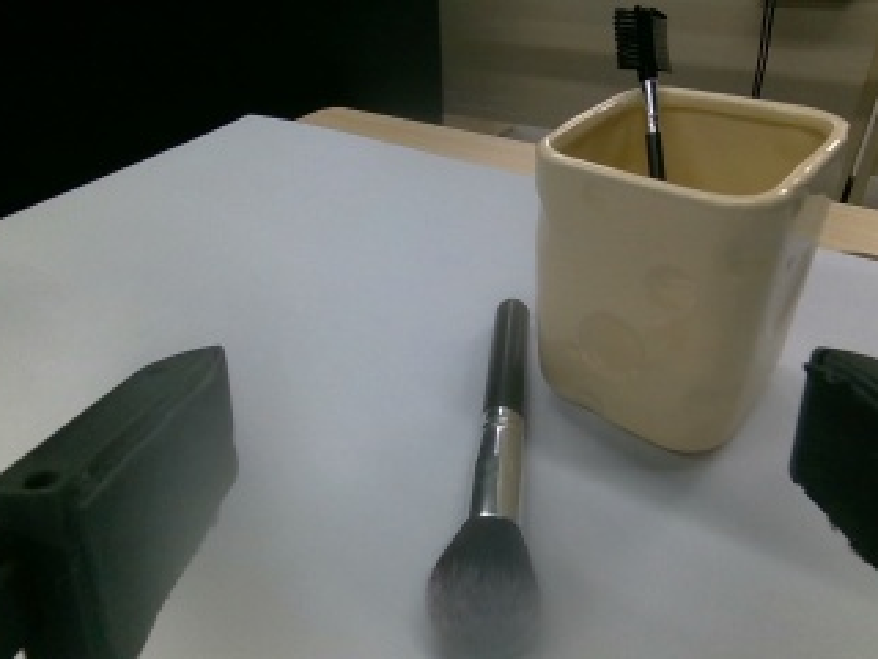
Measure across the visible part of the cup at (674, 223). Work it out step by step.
Real size ≈ 12.9 cm
Endpoints: (573, 402), (746, 99)
Apparent size = √((746 − 573)² + (402 − 99)²) = 349 px
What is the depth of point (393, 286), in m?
0.333
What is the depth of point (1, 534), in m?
0.058
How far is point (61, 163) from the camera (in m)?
0.839
